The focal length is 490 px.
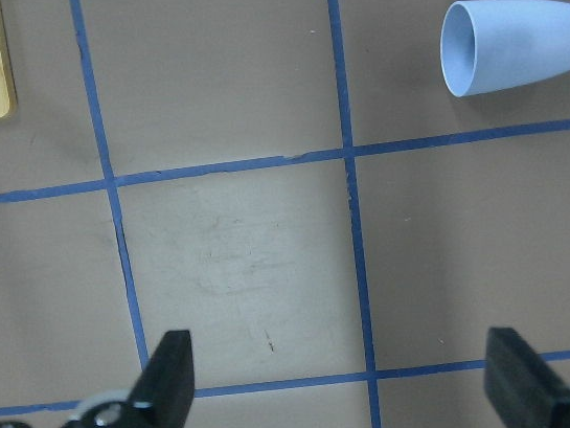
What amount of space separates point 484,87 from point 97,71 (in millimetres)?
355

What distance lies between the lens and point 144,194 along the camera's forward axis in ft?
1.624

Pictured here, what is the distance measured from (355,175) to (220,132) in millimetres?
138

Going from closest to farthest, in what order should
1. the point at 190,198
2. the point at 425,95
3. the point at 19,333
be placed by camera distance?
the point at 425,95
the point at 190,198
the point at 19,333

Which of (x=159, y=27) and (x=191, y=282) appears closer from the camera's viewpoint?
(x=159, y=27)

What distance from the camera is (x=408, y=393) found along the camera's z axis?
0.519 m

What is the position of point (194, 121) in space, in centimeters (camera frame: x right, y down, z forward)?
(-8.8, -8.9, 47.9)

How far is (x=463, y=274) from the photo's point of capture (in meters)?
0.492

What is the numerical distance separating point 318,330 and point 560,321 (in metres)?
0.251

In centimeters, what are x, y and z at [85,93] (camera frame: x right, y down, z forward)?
(-19.2, -11.6, 48.0)

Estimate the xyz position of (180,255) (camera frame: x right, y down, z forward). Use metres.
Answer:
(-0.107, 0.043, 0.505)

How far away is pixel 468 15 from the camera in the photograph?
0.412m

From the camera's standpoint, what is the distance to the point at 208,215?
1.625 ft

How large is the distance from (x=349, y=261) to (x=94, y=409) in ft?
1.343

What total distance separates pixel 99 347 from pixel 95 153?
0.679 ft

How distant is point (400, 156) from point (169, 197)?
0.759ft

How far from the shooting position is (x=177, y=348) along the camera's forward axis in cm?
13.1

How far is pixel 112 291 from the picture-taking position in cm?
51.6

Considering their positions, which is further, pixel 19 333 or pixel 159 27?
pixel 19 333

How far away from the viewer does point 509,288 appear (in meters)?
0.491

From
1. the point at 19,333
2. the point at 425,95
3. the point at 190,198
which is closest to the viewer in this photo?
the point at 425,95

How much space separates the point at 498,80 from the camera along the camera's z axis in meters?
0.398

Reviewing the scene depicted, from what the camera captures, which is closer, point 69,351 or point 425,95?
point 425,95
